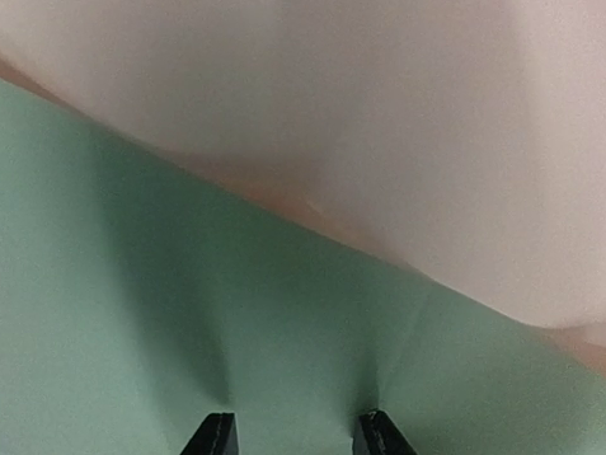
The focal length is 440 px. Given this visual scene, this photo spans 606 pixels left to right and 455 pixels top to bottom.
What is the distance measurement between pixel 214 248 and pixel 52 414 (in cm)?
10.1

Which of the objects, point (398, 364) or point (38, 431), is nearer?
point (398, 364)

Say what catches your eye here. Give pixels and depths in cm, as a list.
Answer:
- green paper (88, 287): 10.8 cm

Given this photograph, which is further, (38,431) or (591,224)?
(38,431)

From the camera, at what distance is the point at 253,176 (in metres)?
0.091

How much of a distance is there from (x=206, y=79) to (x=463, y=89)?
0.175ft

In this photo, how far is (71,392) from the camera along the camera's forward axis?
0.398 ft

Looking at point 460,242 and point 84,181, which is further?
point 84,181

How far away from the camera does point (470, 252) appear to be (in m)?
0.082

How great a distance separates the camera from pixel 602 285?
0.076 m

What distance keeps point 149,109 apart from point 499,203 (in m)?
0.079

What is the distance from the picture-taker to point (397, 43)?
78 millimetres

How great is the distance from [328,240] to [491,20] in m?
0.054

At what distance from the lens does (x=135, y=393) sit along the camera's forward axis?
109 mm

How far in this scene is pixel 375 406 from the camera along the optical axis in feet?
0.294

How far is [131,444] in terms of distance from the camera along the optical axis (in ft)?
0.382

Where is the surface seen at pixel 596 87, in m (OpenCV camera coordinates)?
(0.057, -0.027, 0.069)

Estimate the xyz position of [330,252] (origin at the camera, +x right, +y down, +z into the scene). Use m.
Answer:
(0.005, 0.005, 0.086)
